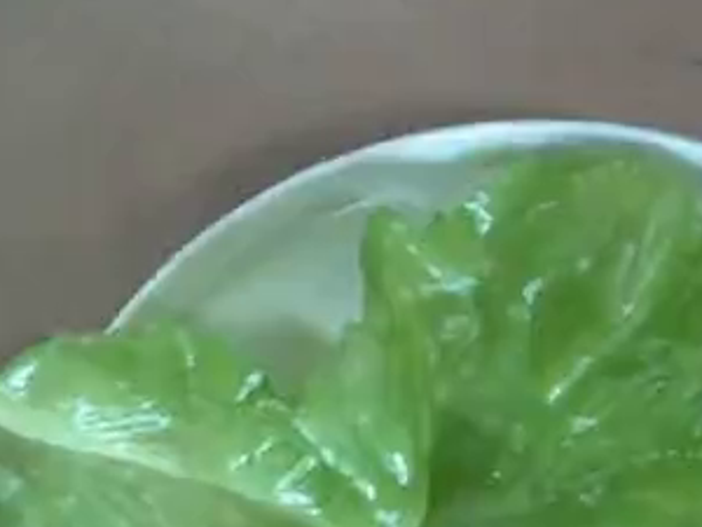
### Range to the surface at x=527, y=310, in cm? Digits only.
14.5

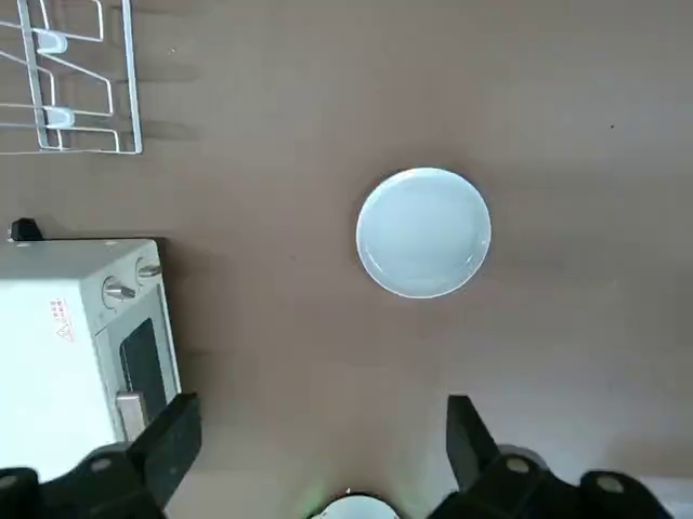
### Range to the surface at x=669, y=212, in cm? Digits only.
58.2

